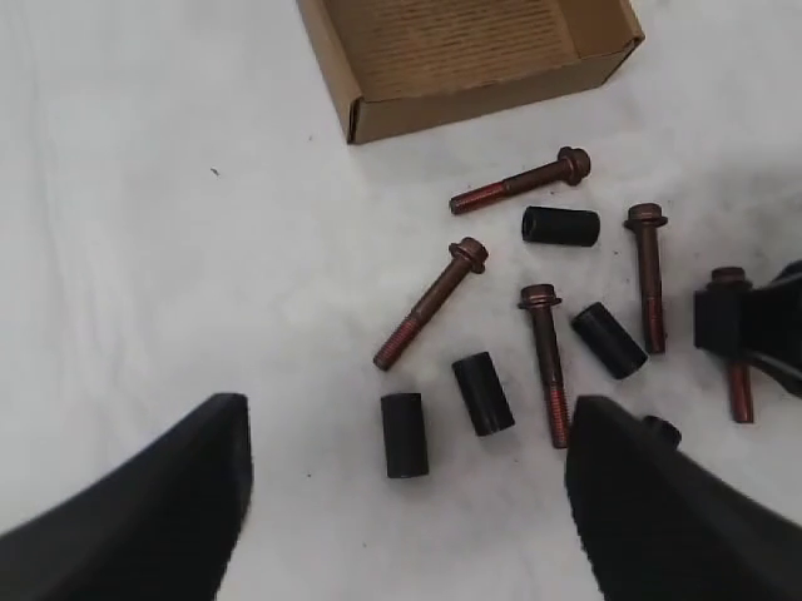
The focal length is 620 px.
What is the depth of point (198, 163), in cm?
28.9
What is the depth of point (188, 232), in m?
0.279
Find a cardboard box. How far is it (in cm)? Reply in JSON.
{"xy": [464, 58], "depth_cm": 32.8}
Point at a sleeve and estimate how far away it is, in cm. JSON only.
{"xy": [405, 435], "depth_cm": 25.6}
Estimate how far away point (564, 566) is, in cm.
26.6
